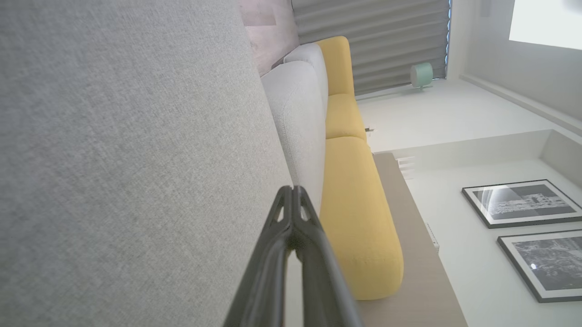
Input: How far apart, point to point, are the spot at (397, 42) and the spot at (482, 101) (meters)? Number only.
Output: 1.46
Input: How far apart, point to point, are the spot at (190, 59) and the spot at (67, 102) (meters)? Number only.
Output: 0.12
Input: How far apart, point to point, are the spot at (401, 118) and the spot at (519, 249) (meters)? Number only.
Output: 1.69
Input: What distance is the spot at (67, 102) from the camera at (meters)? Number only.
Output: 0.11
Input: What's the distance to the spot at (190, 59) from the camera position (meters)? Number only.
Output: 0.20
Input: How much distance separates the camera from the spot at (397, 42) (meters)? Number only.
Output: 3.18
Input: Which is the more faraway one, the spot at (159, 131) or the spot at (482, 101)?
Output: spot at (482, 101)
